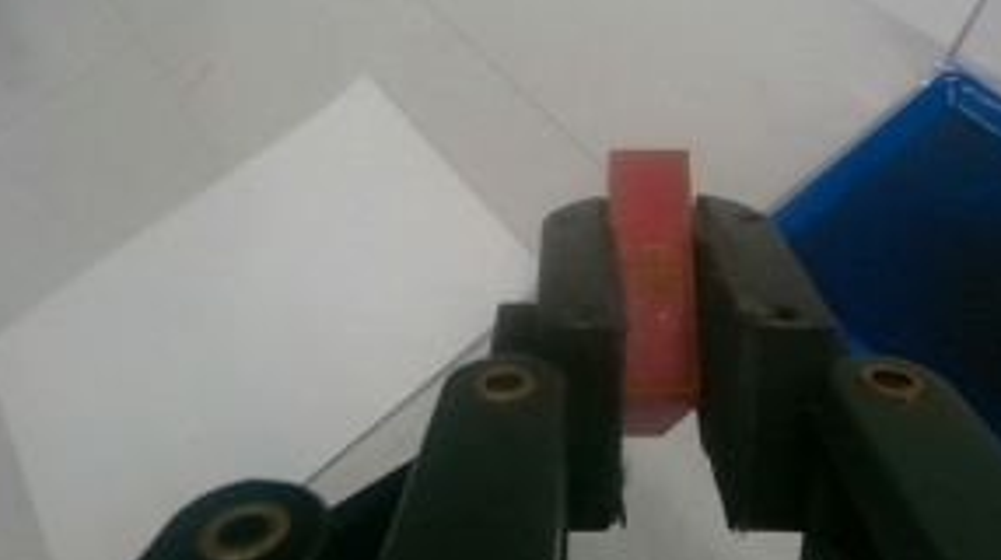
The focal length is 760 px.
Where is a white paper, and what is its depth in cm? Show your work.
Pixel: (215, 358)
Opposite edges: (33, 490), (464, 184)
Apparent span = sqrt((464 - 33)^2 + (490 - 184)^2) = 529 px
Physical span: about 14.5 cm
Distance = focal length * physical span / apparent span = 760 * 14.5 / 529 = 20.8 cm
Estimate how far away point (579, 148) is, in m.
0.232
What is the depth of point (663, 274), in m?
0.096
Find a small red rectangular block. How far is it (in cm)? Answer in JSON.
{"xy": [649, 173], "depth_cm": 10.8}
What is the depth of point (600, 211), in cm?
11.0
